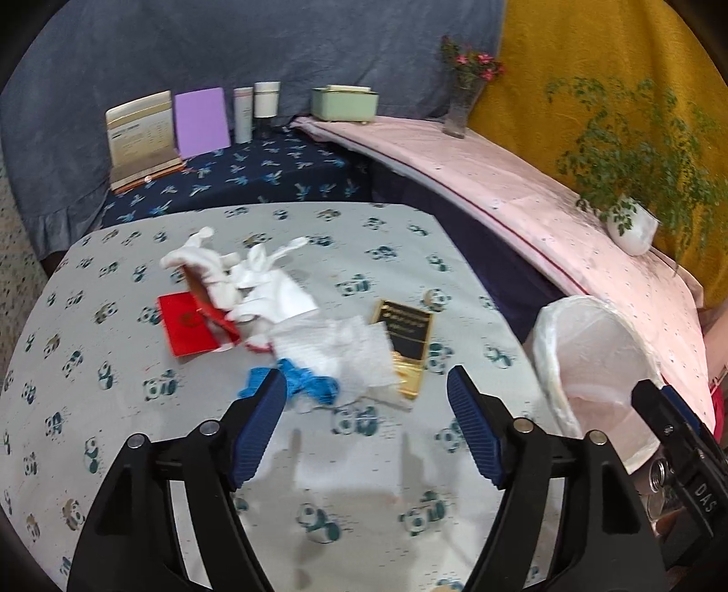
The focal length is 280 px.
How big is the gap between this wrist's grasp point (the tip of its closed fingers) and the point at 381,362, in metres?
0.083

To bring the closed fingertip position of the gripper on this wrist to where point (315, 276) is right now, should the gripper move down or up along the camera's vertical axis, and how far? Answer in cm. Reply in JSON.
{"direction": "up", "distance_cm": 5.6}

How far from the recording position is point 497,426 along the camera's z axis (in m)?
0.072

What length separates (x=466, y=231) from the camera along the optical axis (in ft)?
2.012

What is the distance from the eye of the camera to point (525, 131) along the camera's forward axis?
0.815 m

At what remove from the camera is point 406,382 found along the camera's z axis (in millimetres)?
211

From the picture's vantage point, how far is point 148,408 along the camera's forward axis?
0.538 feet

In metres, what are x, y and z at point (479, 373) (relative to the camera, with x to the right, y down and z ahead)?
(0.105, 0.071, 0.236)

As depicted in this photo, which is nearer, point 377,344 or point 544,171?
point 377,344

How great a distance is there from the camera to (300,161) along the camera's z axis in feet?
2.110

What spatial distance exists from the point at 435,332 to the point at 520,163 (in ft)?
3.001

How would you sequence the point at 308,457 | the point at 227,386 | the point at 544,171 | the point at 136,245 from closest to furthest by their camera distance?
the point at 308,457, the point at 227,386, the point at 136,245, the point at 544,171

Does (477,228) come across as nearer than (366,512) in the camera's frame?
No

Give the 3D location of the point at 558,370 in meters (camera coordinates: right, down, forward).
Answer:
(0.197, 0.076, 0.229)

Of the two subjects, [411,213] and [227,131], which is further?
[227,131]

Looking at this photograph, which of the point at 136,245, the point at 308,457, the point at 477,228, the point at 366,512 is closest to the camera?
the point at 366,512

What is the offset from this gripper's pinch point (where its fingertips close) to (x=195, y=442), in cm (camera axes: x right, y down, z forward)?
(-4.7, 0.6, -7.1)

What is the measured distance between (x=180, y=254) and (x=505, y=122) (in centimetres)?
118.9

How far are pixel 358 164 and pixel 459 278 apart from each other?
51.5cm

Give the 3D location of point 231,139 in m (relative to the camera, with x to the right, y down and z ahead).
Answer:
(-0.427, -0.501, 0.723)

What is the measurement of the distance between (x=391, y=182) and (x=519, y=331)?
519 millimetres

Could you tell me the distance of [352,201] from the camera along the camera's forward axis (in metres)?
0.778

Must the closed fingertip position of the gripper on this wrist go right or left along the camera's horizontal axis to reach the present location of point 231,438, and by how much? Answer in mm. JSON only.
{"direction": "left", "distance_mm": 38}

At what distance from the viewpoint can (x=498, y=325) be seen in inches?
11.22

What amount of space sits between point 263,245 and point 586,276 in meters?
0.466

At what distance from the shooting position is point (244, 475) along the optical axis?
6.2cm
